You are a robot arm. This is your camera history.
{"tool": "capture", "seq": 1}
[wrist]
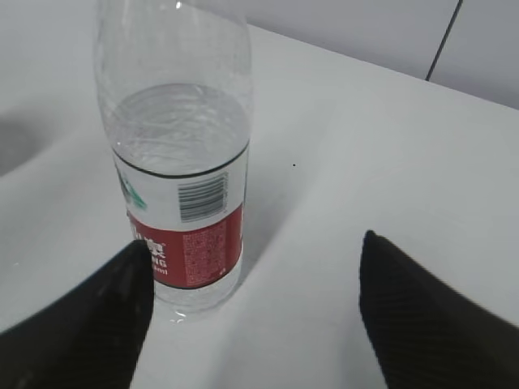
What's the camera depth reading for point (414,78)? 16.7 inches.
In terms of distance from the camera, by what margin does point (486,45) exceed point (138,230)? 10.0 inches.
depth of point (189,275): 7.6 inches.
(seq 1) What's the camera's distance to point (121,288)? 3.7 inches.
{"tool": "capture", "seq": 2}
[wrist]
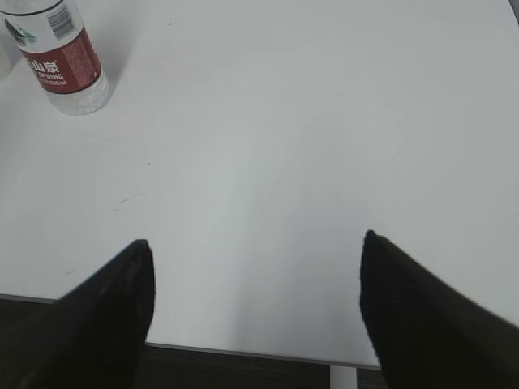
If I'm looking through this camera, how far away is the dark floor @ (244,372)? 11.2 inches.
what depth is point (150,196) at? 13.8 inches.
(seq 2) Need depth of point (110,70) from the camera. 17.0 inches.
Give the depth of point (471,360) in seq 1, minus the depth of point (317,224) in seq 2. -10.7 inches.
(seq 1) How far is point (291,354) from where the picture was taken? 8.5 inches.
